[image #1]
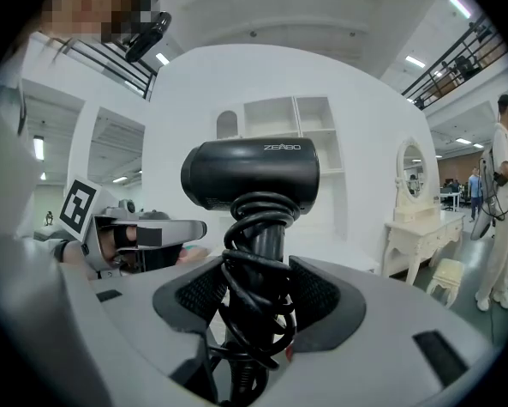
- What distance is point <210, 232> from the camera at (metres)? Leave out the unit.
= 1.307
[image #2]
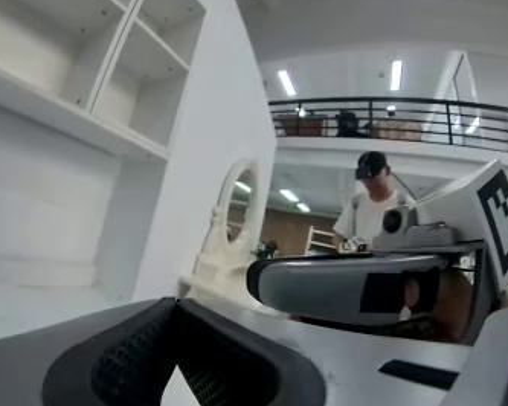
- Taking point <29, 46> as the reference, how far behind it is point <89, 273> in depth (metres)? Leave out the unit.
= 0.309
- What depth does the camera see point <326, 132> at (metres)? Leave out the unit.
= 4.384
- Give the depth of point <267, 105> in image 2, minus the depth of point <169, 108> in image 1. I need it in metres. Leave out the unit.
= 0.802
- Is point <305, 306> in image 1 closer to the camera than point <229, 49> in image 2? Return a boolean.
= True
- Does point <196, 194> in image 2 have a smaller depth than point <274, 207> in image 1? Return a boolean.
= False
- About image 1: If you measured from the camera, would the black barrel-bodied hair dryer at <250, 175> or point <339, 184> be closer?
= black barrel-bodied hair dryer at <250, 175>
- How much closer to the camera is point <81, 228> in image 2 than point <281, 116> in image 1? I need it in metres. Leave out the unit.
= 0.424
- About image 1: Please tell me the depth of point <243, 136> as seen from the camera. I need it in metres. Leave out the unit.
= 0.898
